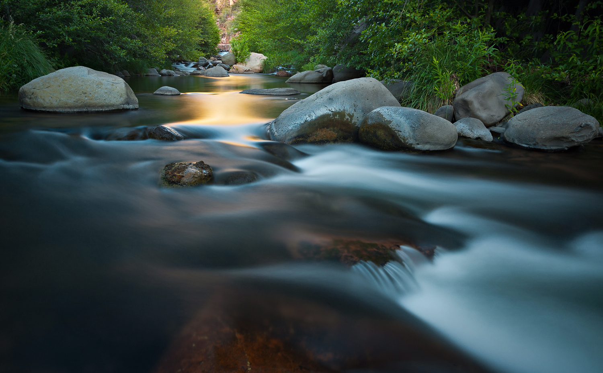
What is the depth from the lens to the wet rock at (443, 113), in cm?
562.1
